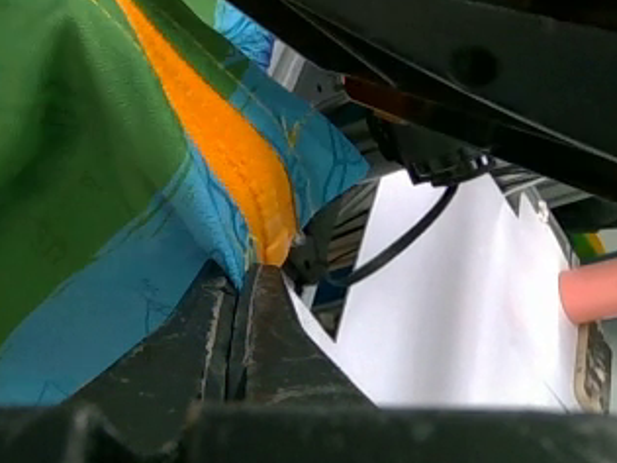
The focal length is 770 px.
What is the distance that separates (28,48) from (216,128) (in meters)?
0.036

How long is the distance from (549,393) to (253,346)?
760 mm

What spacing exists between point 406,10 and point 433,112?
0.139 ft

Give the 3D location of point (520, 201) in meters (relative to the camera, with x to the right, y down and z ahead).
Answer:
(0.239, -0.035, 0.882)

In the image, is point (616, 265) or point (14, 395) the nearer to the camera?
point (14, 395)

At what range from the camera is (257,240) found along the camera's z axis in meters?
0.144

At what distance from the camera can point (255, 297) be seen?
0.403 feet

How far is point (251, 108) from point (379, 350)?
432 millimetres

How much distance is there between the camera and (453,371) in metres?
0.647

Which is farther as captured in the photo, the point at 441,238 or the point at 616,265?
the point at 616,265

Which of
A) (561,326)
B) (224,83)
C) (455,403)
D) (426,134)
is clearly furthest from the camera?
(561,326)

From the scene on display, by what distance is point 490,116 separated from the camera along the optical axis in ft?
0.539

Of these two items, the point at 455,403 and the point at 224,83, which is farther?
the point at 455,403

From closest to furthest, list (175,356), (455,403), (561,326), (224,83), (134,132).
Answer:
1. (175,356)
2. (134,132)
3. (224,83)
4. (455,403)
5. (561,326)

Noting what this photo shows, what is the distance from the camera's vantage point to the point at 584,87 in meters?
0.128

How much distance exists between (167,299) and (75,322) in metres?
0.018

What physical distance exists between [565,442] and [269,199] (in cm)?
11.6

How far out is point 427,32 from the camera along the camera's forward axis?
0.135 meters

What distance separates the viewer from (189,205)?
5.11 inches

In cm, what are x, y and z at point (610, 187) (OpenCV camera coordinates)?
(6.1, -0.9, 15.8)

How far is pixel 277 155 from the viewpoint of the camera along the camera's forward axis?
0.152 m

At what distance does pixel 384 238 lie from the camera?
0.617 meters

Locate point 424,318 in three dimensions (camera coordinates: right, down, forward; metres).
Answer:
(0.093, 0.070, 0.633)
